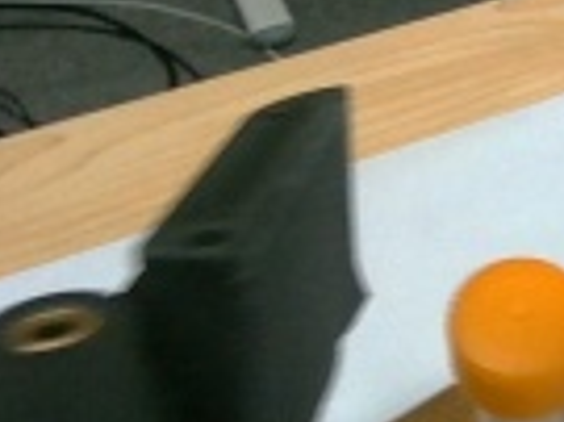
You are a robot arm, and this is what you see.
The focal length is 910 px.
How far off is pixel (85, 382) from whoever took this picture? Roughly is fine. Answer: 70 millimeters, roughly.
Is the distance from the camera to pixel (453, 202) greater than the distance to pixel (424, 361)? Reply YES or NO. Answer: YES
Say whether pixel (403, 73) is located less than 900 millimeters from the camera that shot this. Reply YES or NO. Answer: YES
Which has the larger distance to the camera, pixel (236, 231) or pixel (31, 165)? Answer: The farther one is pixel (31, 165).
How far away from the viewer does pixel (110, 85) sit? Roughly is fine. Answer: The depth is 1446 millimeters.
